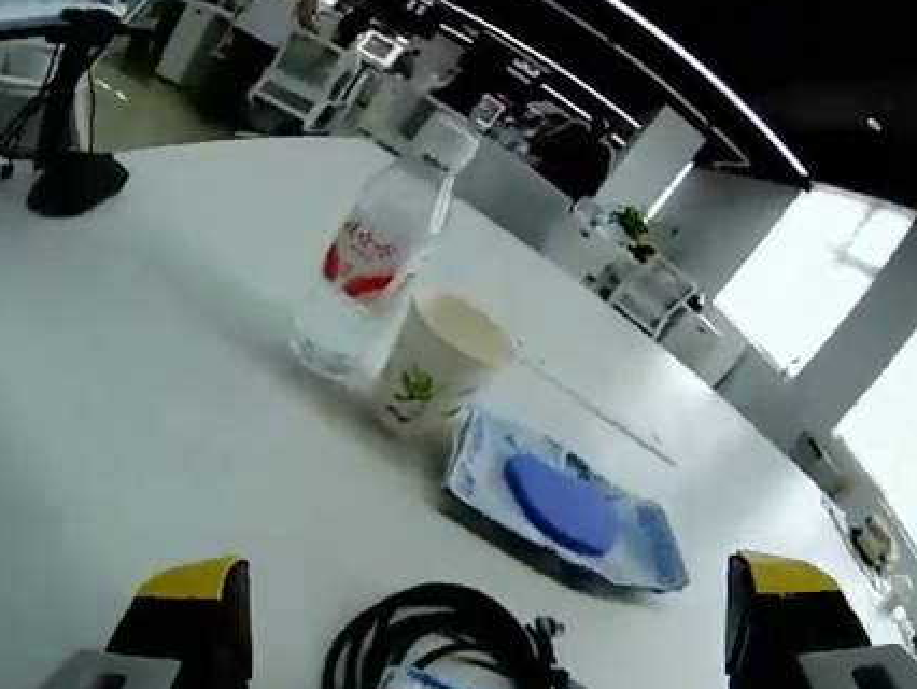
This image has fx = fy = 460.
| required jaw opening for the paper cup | 58 mm |
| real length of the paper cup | 95 mm |
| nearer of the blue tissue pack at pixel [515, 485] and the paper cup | the paper cup |
